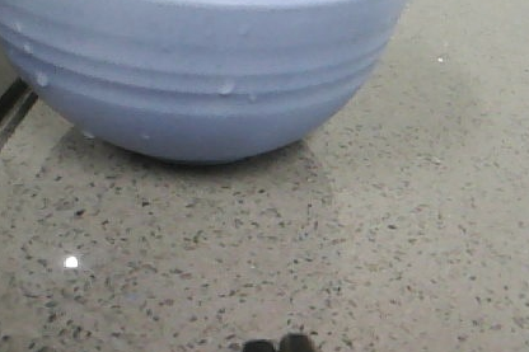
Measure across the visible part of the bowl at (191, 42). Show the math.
True span ≈ 11.2 cm
Edges: (3, 42), (385, 42)
Span in pixels = 385 - 3 = 382 px
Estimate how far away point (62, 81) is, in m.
0.178
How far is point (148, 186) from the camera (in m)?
0.213
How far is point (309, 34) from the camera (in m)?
0.163
